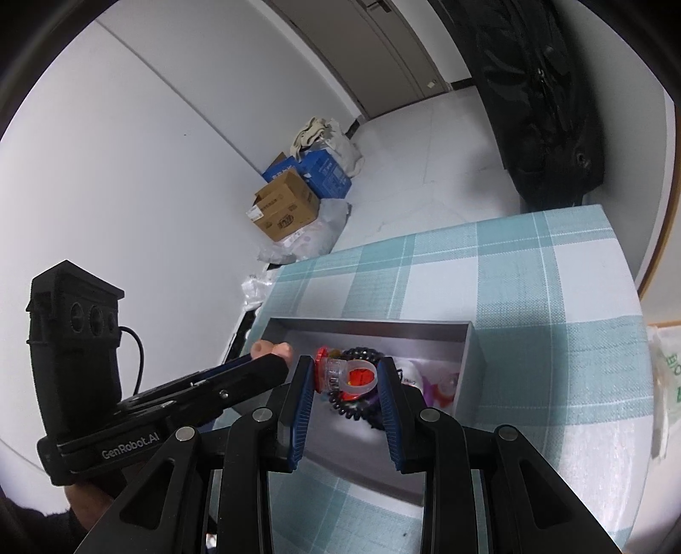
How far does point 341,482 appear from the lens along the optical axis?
16.7 cm

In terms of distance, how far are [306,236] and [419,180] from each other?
1.857ft

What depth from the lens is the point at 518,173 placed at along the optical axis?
31.7 centimetres

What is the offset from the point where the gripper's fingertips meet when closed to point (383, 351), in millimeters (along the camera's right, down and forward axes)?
(26, 7, 68)

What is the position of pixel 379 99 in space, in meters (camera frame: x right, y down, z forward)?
(0.289, -1.755, 1.863)

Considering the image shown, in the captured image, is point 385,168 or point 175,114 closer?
point 175,114

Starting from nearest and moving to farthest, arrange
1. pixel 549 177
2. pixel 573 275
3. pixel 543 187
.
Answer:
pixel 573 275 < pixel 549 177 < pixel 543 187

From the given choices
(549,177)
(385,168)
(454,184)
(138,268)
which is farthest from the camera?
(385,168)

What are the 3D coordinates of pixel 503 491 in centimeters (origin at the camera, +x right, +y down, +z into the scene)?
(4.0, 5.0, 4.4)

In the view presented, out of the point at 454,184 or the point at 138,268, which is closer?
the point at 138,268

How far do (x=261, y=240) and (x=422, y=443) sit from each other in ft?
4.23

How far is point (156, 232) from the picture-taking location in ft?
2.68

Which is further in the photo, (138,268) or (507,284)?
(138,268)

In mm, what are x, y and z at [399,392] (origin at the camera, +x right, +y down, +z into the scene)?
(19, 35, 89)

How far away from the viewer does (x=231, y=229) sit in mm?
1100

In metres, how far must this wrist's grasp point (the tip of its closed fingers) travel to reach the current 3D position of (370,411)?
0.06

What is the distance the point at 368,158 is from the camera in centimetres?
152.4

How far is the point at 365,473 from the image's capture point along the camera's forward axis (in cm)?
16.0

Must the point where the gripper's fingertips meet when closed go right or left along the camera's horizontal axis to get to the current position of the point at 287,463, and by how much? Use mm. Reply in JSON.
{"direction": "left", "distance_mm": 19}

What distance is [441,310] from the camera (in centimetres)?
21.1

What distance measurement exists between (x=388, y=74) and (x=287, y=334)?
2.38 meters

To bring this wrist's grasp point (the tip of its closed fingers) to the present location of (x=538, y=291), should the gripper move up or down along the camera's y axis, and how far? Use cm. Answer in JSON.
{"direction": "up", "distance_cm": 4.0}

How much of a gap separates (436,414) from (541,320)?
13.6cm

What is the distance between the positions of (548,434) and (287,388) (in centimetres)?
15.5

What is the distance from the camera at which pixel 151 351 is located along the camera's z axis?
781 mm

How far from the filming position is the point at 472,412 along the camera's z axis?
0.13 meters

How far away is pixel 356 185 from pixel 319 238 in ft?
1.65
